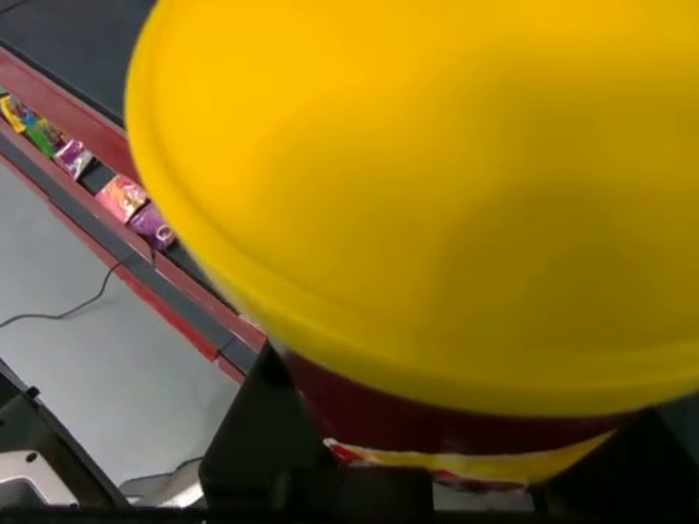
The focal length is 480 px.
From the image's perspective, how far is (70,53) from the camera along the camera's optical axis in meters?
0.489

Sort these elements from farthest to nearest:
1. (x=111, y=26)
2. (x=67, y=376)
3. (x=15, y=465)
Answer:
(x=67, y=376)
(x=111, y=26)
(x=15, y=465)

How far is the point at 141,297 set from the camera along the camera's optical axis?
1371 millimetres

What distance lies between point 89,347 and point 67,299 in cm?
18.3

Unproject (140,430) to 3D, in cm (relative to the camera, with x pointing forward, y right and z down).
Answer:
(121.9, -51.6, 41.8)

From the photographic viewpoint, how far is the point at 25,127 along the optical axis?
107.6cm

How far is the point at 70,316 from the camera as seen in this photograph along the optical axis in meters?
1.416

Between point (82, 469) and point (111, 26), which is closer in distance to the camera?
point (82, 469)

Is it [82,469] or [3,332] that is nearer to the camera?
[82,469]

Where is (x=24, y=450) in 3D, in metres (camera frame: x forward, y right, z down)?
(0.418, -0.271, 0.158)

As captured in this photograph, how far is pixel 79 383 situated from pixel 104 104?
3.640 ft

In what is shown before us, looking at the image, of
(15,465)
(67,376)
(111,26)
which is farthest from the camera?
(67,376)

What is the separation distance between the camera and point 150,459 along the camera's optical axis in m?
1.181

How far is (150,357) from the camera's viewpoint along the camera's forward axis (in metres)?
1.308

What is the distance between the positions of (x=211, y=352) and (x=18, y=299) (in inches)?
27.41

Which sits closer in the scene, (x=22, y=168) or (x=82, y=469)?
(x=82, y=469)

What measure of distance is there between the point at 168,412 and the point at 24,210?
2.972ft

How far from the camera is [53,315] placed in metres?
1.423

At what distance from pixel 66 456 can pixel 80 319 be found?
111.7 cm

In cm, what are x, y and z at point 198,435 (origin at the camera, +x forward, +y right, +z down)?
(118.5, -36.4, 42.4)

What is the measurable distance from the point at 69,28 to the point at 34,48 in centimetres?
4.2

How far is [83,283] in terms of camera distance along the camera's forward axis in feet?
4.787

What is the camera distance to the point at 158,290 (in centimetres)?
129.9
